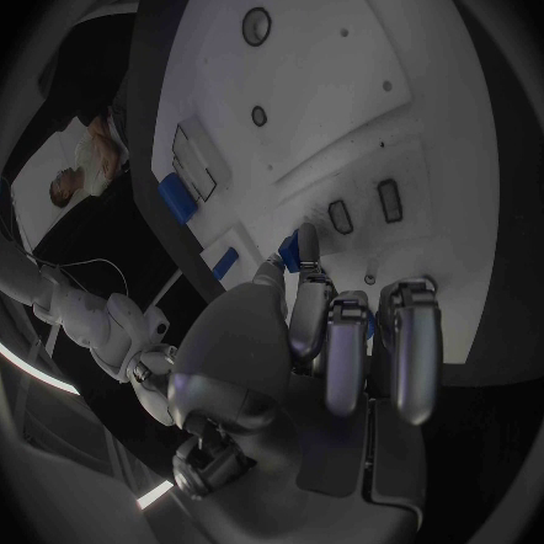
Operator: How far does the point at column 270, row 89 lie from the point of view of this shot (millimetres)? Roughly is fine. Use a full sentence.
Robot: The camera sees the point at column 270, row 89 at a depth of 84 mm.
Operator: When you look at this photo, can you tell me which of the two, the point at column 419, row 193 or the point at column 276, row 112, is positioned farther away from the camera that took it? Use a full sentence.
Robot: Checking the point at column 419, row 193 against the point at column 276, row 112, the farther from the camera turns out to be the point at column 276, row 112.
Operator: Tell me how far into the scene the point at column 282, row 191 sits, measured from the camera. I need it in millimetres. Roughly is fine. Use a full sentence.
Robot: The point at column 282, row 191 sits 139 mm from the camera.
Operator: Range to the point at column 369, row 188 (millimetres)? Roughly is fine. Use a full sentence.
Robot: The point at column 369, row 188 is at a depth of 88 mm.
